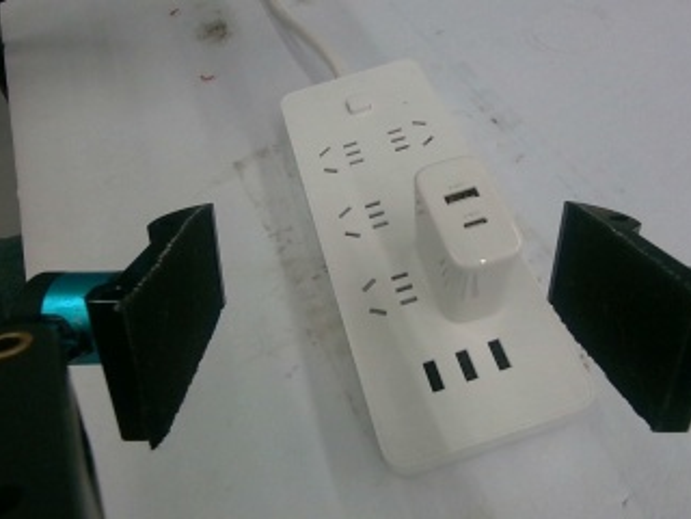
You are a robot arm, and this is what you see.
[request] Are the camera and the strip at pixel (368, 139) more than 0.45 m apart? Format: JSON
[reply] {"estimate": false}
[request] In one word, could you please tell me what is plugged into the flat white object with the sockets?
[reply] Charger
[request] what is distance of the surface at (515, 295) to the camera
Report lengths in metres. Round it. Format: JSON
[reply] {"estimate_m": 0.20}
[request] What's the camera's distance to the surface at (605, 158)? Report lengths in metres. Round it. Format: JSON
[reply] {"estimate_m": 0.26}
[request] Let me check the distance from the surface at (128, 154) to the strip at pixel (368, 139). Report lengths in metres. Round it. Format: JSON
[reply] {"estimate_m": 0.17}
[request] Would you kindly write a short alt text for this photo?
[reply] A white charger plugged into a white power strip, with black gripper jaws on either side.
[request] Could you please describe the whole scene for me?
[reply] A white power strip with a charger plugged into it lies on a white, somewhat smudged surface. Its cable runs off toward the top of the photo. Two dark gripper jaws reach in from the left and right, and there is a shiny teal part by the left one.
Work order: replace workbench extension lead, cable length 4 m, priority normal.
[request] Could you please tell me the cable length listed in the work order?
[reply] 4 m
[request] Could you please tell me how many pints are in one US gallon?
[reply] There are eight US pints in one US gallon.
